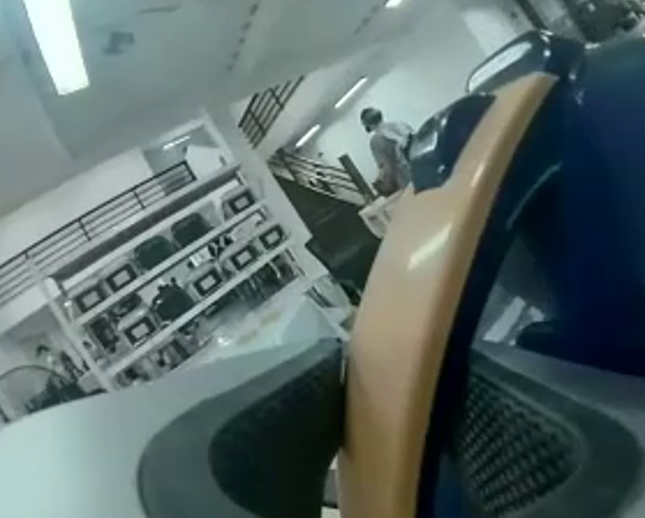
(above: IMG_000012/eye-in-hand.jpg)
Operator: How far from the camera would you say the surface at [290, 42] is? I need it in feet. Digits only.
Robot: 11.3
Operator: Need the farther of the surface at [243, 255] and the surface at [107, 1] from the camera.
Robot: surface at [243, 255]
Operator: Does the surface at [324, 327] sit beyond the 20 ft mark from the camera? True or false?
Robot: false
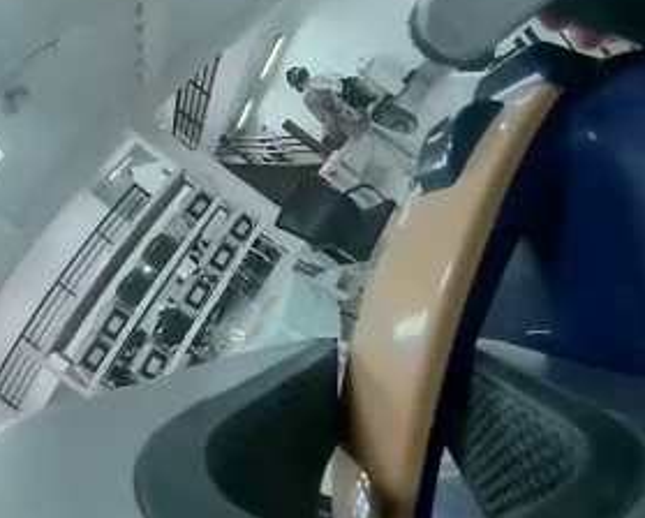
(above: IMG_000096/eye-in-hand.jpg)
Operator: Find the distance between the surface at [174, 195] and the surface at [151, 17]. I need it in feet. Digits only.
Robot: 5.1
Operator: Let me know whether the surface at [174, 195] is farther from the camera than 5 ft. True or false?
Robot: true
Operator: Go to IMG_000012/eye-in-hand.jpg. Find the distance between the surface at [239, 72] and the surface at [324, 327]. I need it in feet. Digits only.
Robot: 9.1
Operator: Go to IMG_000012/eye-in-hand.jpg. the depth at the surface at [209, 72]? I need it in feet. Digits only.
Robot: 10.5
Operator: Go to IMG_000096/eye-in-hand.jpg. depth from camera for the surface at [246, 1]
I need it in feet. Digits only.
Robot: 12.0
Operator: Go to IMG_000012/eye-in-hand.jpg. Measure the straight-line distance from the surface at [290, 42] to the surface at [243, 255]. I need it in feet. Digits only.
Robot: 7.9
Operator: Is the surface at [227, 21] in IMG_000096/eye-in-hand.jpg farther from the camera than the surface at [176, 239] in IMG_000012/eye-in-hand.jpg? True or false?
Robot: true
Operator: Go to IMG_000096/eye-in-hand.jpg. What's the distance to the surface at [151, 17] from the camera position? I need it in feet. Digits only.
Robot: 7.8
